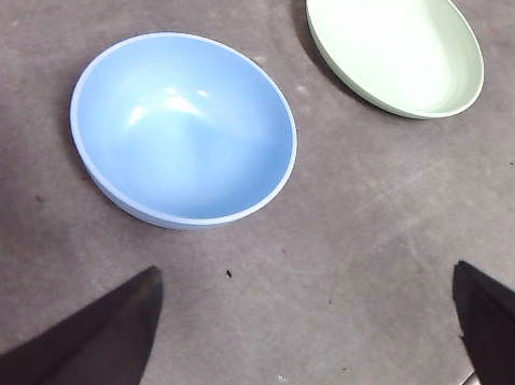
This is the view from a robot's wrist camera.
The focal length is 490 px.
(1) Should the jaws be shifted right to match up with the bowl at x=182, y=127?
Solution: no
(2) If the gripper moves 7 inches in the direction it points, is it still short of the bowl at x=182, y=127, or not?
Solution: yes
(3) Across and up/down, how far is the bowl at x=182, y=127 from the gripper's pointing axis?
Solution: 3.6 inches left, then 1.1 inches down
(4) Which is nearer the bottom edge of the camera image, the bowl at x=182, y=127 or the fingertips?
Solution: the fingertips
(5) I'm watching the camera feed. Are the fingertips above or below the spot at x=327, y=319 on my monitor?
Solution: above
